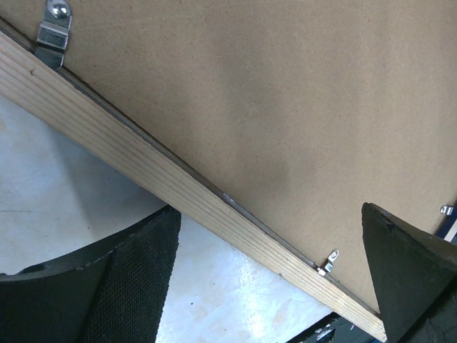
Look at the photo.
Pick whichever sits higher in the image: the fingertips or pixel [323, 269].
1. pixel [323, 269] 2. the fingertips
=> 2
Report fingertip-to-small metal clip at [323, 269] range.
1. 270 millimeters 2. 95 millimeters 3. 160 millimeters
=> 2
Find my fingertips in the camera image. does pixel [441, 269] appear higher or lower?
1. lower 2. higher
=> 1
